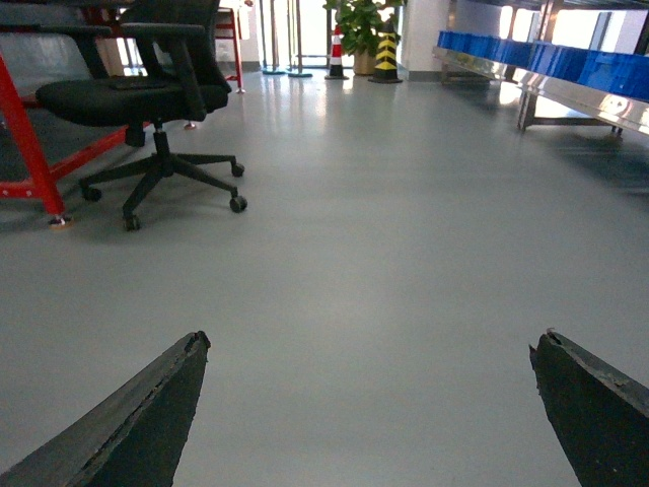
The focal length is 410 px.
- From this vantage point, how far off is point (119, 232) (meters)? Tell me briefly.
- Depth: 1.42 meters.
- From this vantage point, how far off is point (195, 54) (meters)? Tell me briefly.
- Depth: 1.41 meters.
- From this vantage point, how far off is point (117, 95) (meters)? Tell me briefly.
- Depth: 1.25 meters.
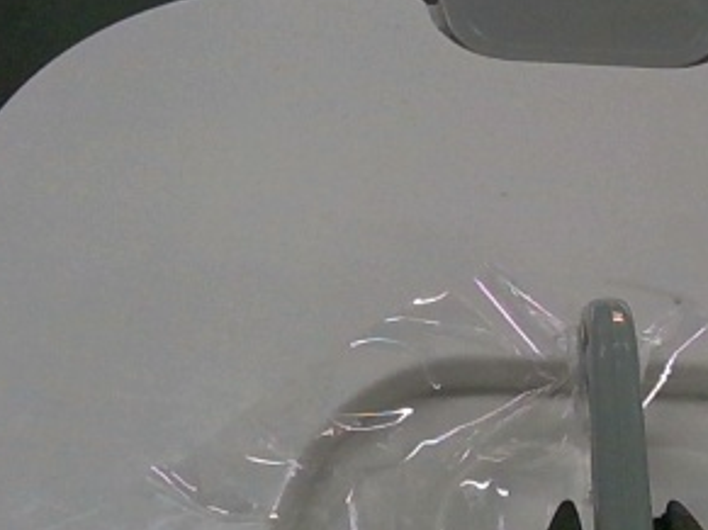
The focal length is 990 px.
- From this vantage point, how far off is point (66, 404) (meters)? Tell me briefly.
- Depth: 0.14 meters.
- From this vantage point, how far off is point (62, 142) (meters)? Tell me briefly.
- Depth: 0.18 meters.
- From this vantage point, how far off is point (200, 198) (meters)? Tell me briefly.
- Depth: 0.17 meters.
